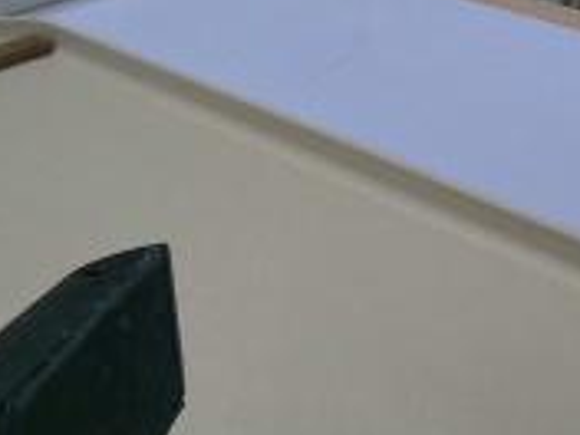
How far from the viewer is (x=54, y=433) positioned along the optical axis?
0.07 m

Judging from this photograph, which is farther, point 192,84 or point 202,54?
point 202,54

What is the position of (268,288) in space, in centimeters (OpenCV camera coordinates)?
(-0.6, 2.2, 22.9)

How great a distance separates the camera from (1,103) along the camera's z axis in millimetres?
338

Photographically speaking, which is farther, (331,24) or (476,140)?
(331,24)

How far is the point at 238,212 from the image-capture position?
26.3cm

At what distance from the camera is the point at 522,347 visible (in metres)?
0.20

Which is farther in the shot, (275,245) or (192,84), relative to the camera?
(192,84)

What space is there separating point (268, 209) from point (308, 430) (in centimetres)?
9.9

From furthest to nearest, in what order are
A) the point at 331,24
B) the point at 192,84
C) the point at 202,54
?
the point at 331,24
the point at 202,54
the point at 192,84

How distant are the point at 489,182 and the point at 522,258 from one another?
0.05 metres

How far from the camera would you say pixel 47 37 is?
38.4 cm

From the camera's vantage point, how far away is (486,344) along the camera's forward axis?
20.3 centimetres

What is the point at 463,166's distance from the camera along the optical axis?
287 millimetres

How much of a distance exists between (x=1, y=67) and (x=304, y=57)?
14.3 cm

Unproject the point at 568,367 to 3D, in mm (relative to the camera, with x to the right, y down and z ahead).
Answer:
(79, 43, 193)

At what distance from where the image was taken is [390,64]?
1.220 feet

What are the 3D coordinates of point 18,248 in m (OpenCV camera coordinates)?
(-0.087, 0.011, 0.253)

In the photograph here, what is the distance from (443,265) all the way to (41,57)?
0.795 ft

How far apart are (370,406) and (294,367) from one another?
25 millimetres

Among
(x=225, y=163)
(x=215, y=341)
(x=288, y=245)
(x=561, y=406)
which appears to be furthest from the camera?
(x=225, y=163)

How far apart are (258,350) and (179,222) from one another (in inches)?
2.78

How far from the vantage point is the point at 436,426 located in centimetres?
18.1
